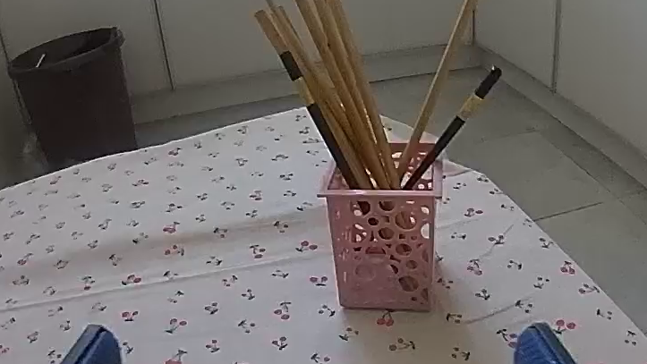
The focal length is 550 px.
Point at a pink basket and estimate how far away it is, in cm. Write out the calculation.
Pixel: (382, 234)
Opposite edges: (331, 235), (434, 235)
Span in pixels = 434 − 331 = 103 px
Physical span ≈ 6.7 cm
Distance = focal length × physical span / span in pixels = 550 × 6.7 / 103 = 35.8 cm
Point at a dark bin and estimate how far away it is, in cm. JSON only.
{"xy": [69, 80], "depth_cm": 97.1}
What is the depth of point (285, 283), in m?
0.425
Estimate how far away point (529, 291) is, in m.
0.386
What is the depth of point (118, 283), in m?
0.441
